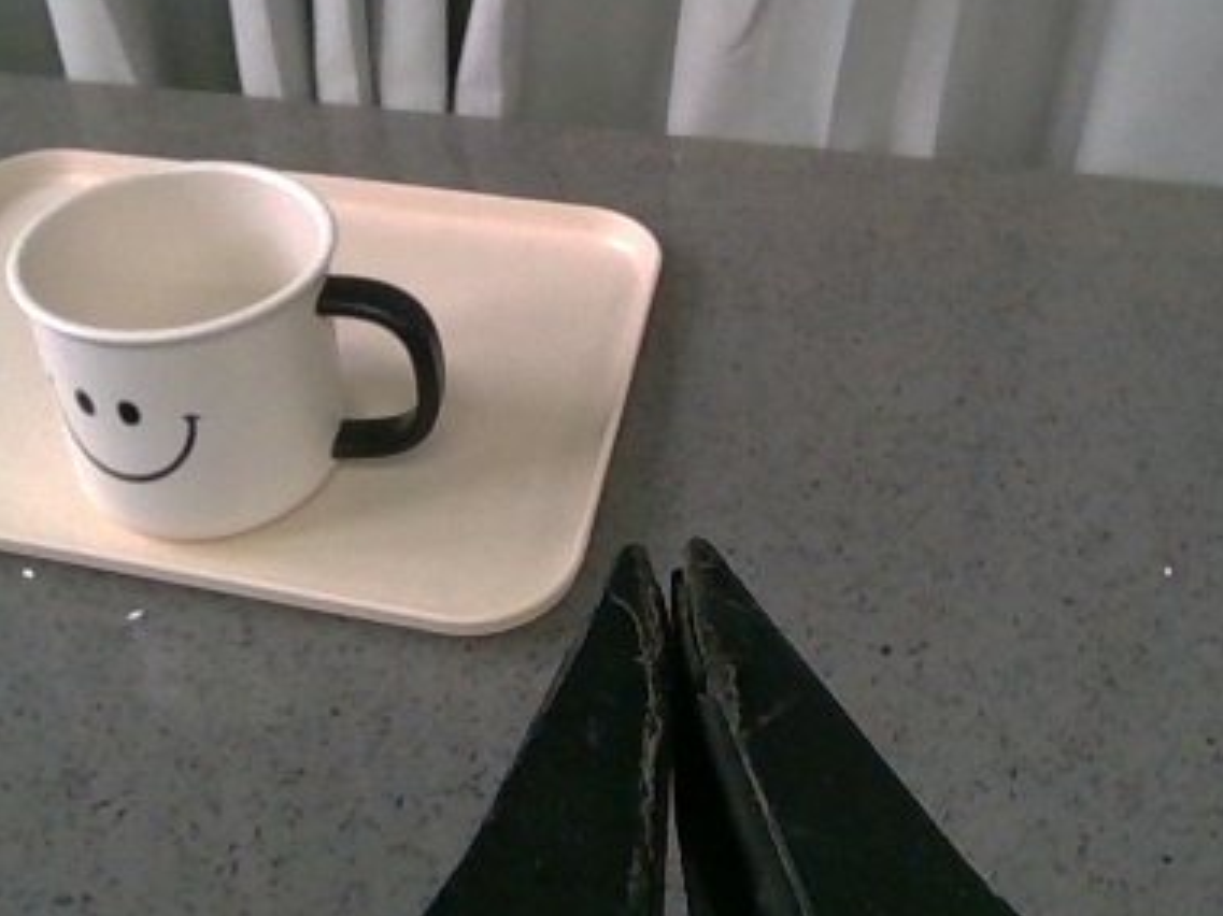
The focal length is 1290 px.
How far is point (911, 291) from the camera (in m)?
0.52
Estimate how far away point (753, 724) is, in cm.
7.6
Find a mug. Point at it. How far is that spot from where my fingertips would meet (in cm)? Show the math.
Where the fingertips would meet: pixel (663, 581), depth ≈ 10.0 cm
Mug: pixel (179, 291), depth ≈ 43.5 cm
Forward = object depth - fingertip depth = 43.5 - 10.0 = 33.5 cm
Right of the fingertips ≈ -13.8 cm
Down from the fingertips ≈ -2.3 cm
Straight-line distance = √(forward² + right² + down²) = √(33.5² + (-13.8)² + (-2.3)²) = 36.3 cm
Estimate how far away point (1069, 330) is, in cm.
49.5
